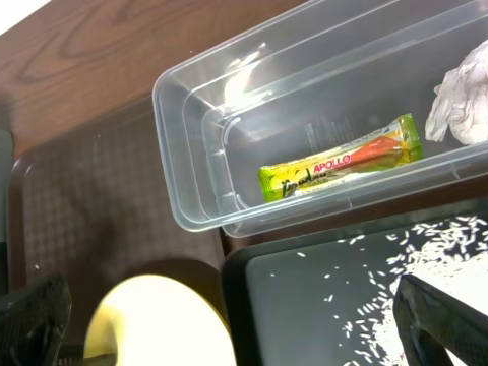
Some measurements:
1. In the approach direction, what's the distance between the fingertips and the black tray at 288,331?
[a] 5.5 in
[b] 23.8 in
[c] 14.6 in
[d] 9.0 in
[a]
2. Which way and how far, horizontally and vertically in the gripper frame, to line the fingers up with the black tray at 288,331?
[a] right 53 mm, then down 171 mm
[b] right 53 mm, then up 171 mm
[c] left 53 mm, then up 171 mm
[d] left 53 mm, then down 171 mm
[a]
